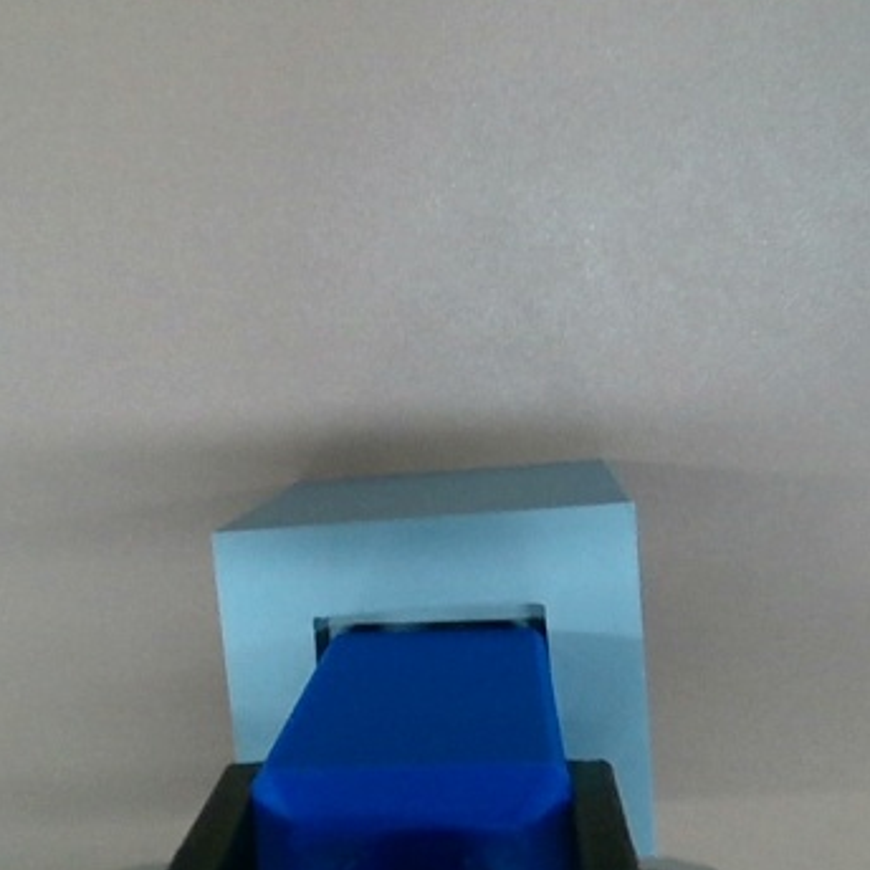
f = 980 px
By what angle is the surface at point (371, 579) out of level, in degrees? 1 deg
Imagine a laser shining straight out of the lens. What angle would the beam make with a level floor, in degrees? 83 deg
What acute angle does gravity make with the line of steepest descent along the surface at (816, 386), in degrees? 90 deg
